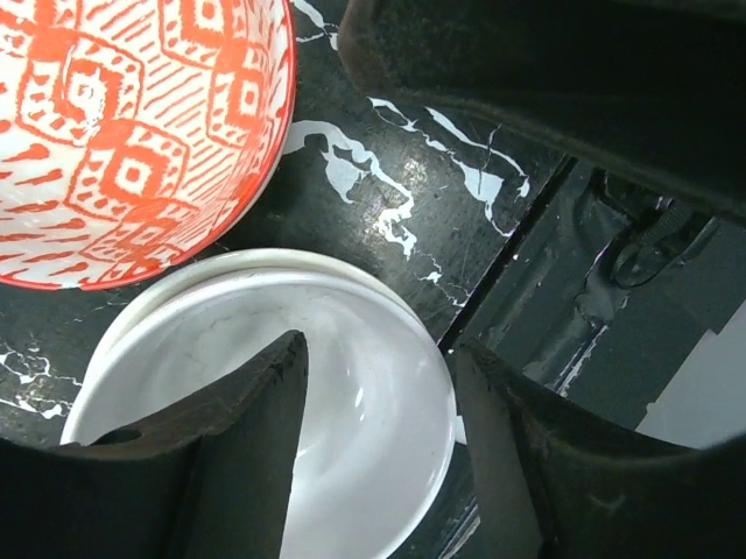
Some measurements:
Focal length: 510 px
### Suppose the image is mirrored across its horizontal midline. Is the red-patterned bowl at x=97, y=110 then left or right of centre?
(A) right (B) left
(B) left

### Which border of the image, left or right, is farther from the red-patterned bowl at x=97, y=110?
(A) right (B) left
(A) right

